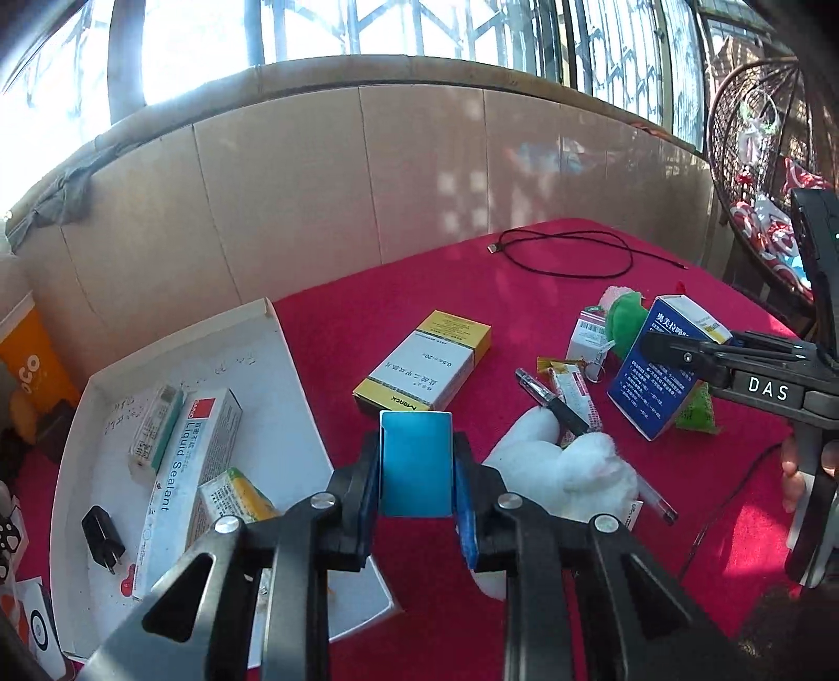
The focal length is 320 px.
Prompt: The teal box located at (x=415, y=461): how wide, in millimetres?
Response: 24 millimetres

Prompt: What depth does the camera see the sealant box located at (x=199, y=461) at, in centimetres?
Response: Looks like 16.7 centimetres.

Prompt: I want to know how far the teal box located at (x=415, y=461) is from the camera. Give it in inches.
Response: Somewhere near 4.1 inches.

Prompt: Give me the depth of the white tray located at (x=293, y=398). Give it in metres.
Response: Roughly 0.250 metres from the viewpoint.

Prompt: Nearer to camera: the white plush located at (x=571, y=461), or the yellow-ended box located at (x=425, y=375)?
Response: The white plush, I think.

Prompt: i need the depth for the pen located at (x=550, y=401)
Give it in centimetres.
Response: The pen located at (x=550, y=401) sits about 19.2 centimetres away.

